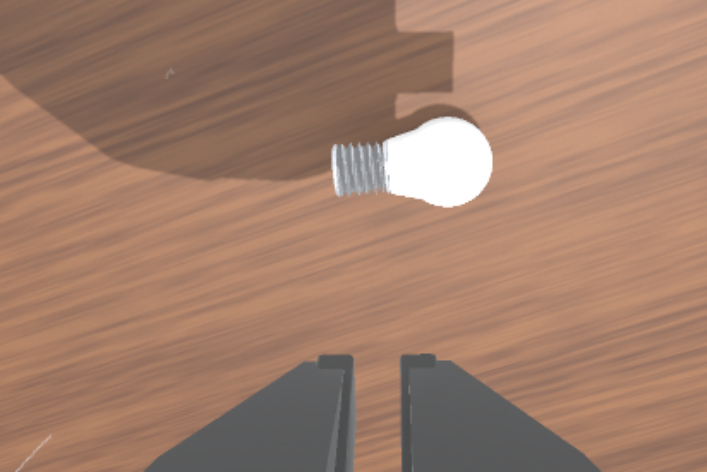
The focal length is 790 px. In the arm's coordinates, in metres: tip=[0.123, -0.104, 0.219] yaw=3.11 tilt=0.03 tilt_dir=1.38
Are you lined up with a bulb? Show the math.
Bulb: pixel (419, 163)
Spot straight below the gripper: (388, 80)
Error right in the image ≈ 0.010 m
Error up in the image ≈ -0.018 m
Image right, in the arm's axes = (cos(yaw), sin(yaw)) = (cos(3.11), sin(3.11)) = (-1.000, 0.032)
Image up, in the arm's axes = (-sin(yaw), cos(yaw)) = (-0.032, -1.000)
Move = error right × image right + error up × image up = 0.010 × (-1.000, 0.032) + (-0.018) × (-0.032, -1.000) = (-0.009, 0.018) m
New position = tip + move = (0.123, -0.104) + (-0.009, 0.018) = (0.114, -0.086) m
Length of the move = √((-0.009)² + 0.018²) = 0.02012 m
Lined up (within 0.02 m)? 0.02012 ≥ 0.02, so no
